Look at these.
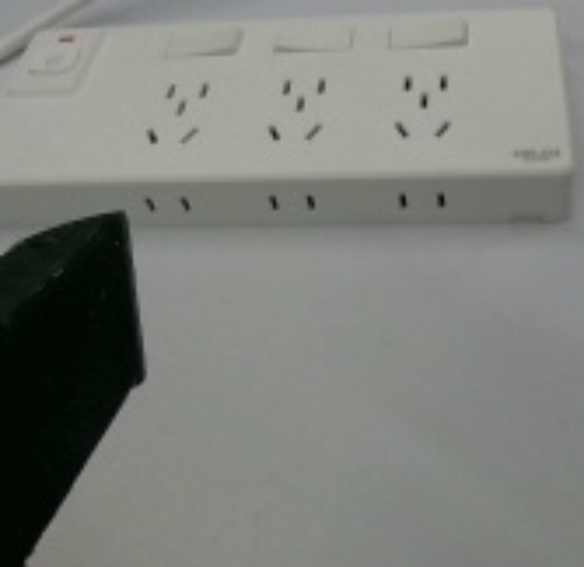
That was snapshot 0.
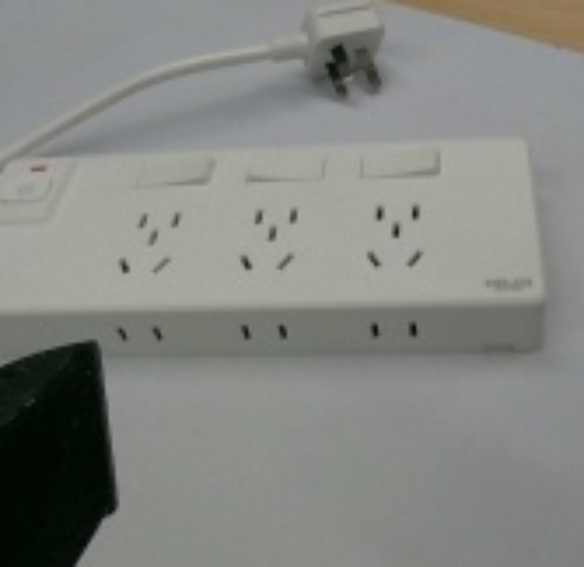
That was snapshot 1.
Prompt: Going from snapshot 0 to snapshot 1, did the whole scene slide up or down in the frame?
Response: down

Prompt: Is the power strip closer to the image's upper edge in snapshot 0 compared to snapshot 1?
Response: yes

